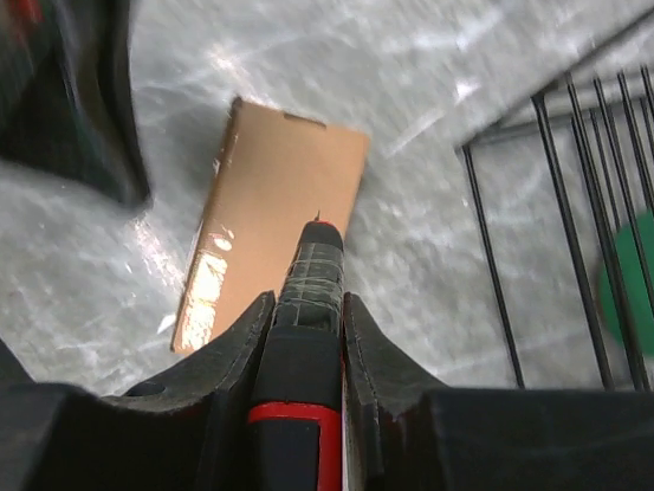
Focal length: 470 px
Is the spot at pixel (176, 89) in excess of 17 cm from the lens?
Yes.
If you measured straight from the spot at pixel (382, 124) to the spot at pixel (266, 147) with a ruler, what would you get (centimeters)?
10.6
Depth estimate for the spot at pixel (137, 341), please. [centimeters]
36.9
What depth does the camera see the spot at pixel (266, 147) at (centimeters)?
31.7
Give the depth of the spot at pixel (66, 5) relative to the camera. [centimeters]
15.9
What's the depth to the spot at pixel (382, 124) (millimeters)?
373
